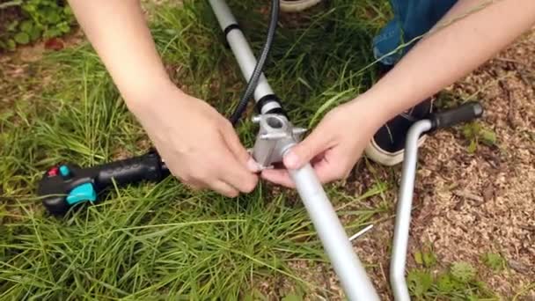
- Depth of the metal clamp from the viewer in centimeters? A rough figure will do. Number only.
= 109
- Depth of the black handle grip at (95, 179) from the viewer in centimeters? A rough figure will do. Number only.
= 131
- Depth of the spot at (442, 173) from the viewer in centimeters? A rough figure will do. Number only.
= 140
